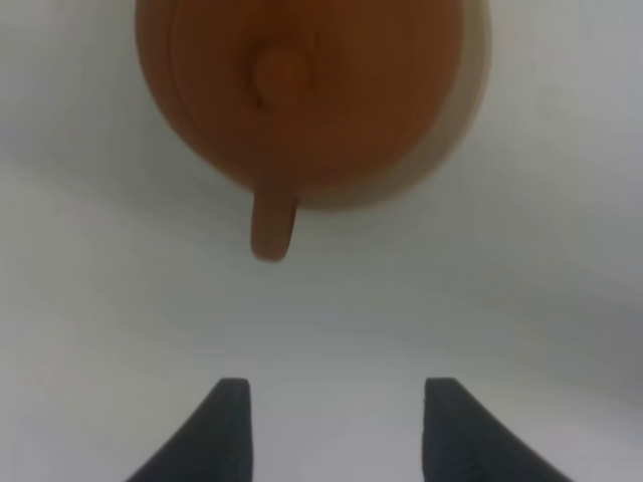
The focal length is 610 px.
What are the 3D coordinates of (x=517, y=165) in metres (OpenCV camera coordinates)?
(0.072, -0.027, 0.226)

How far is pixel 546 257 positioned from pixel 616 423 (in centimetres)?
9.7

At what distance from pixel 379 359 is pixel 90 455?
171 mm

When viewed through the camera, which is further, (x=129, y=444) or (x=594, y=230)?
(x=129, y=444)

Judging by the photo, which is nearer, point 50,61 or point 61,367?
point 50,61

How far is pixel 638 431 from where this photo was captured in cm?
28.2

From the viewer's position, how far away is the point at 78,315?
0.284 meters

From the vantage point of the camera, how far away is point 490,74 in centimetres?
21.1

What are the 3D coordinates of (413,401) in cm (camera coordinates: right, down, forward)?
(4.4, 7.7, 28.8)

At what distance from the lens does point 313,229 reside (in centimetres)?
24.8

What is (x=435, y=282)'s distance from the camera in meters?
0.255

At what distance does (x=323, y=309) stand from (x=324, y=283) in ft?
0.045

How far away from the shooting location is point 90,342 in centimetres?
29.2

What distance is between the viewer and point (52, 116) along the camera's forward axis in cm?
23.4

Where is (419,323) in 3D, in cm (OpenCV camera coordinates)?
(4.3, 3.7, 26.6)

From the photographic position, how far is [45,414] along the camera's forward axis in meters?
0.320

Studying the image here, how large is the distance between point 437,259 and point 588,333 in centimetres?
7.3

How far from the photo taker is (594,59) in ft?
0.672

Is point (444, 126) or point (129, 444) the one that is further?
point (129, 444)

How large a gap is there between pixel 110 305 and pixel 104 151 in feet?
0.252

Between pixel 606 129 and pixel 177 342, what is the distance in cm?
20.0
